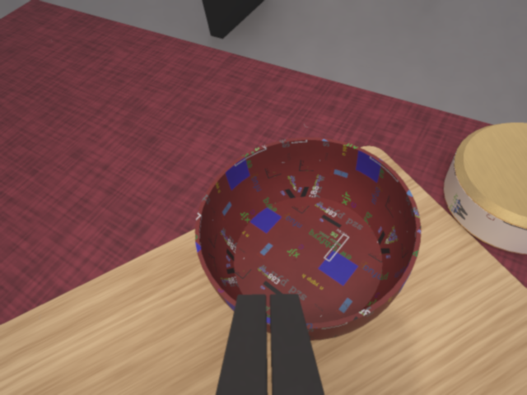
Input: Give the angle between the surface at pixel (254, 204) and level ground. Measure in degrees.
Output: 62 deg
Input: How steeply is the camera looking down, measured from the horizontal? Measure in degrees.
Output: 53 deg
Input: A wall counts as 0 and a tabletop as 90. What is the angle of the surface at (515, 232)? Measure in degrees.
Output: 0 deg
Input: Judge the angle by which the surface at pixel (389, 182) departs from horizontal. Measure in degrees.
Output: 88 deg
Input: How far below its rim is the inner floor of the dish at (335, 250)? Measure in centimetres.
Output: 5 cm
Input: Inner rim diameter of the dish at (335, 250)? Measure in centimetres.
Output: 12 cm
